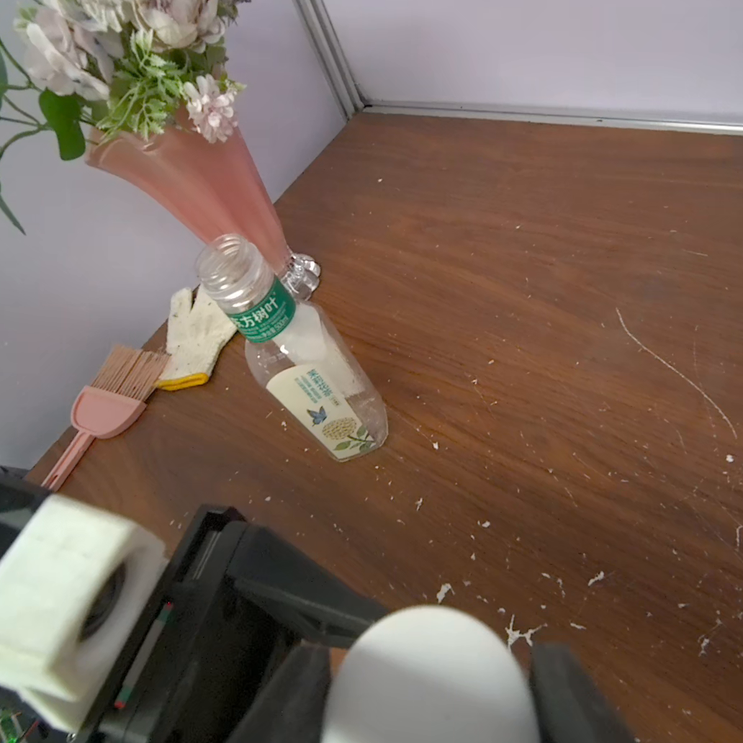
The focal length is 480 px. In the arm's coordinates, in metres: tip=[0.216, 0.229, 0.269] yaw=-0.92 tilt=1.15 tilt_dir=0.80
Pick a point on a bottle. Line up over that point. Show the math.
Bottle: pixel (301, 361)
Spot straight below the gripper: (412, 672)
Error right in the picture ≈ -0.120 m
Error up in the picture ≈ 0.210 m
Picture right, in the arm's axes = (cos(yaw), sin(yaw)) = (cos(-0.92), sin(-0.92)) = (0.606, -0.796)
Picture up, in the arm's axes = (-sin(yaw), cos(yaw)) = (0.796, 0.606)
Move = error right * picture right + error up * picture up = -0.120 * (0.606, -0.796) + 0.210 * (0.796, 0.606) = (0.094, 0.223) m
Target = tip + move = (0.216, 0.229) + (0.094, 0.223) = (0.310, 0.452) m
Length of the move = sqrt(0.094^2 + 0.223^2) = 0.242 m
Lined up before moving (within 0.02 m)? 0.242 >= 0.02, so no
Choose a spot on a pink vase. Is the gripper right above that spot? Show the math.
Pink vase: pixel (195, 175)
Spot straight below the gripper: (412, 672)
Error right in the picture ≈ -0.218 m
Error up in the picture ≈ 0.386 m
Picture right, in the arm's axes = (cos(yaw), sin(yaw)) = (cos(-0.92), sin(-0.92)) = (0.606, -0.796)
Picture up, in the arm's axes = (-sin(yaw), cos(yaw)) = (0.796, 0.606)
Move = error right * picture right + error up * picture up = -0.218 * (0.606, -0.796) + 0.386 * (0.796, 0.606) = (0.175, 0.407) m
Target = tip + move = (0.216, 0.229) + (0.175, 0.407) = (0.391, 0.636) m
Length of the move = sqrt(0.175^2 + 0.407^2) = 0.443 m
Lined up (within 0.02 m)? 0.443 >= 0.02, so no
